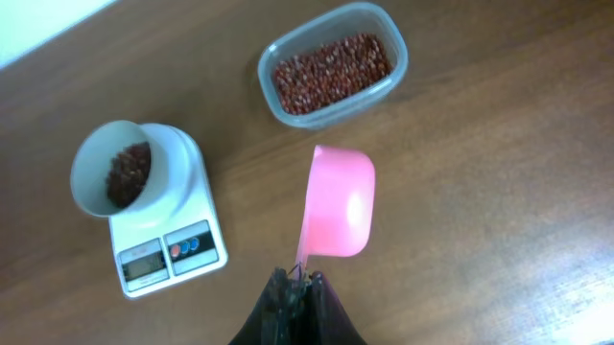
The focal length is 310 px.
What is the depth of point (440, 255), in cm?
34.3
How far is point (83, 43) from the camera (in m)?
0.566
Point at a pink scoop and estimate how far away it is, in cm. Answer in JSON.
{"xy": [336, 230], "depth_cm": 10.4}
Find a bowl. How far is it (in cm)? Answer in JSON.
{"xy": [359, 17], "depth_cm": 36.4}
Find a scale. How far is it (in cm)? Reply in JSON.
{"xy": [167, 241], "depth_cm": 40.7}
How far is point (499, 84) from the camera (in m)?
0.369
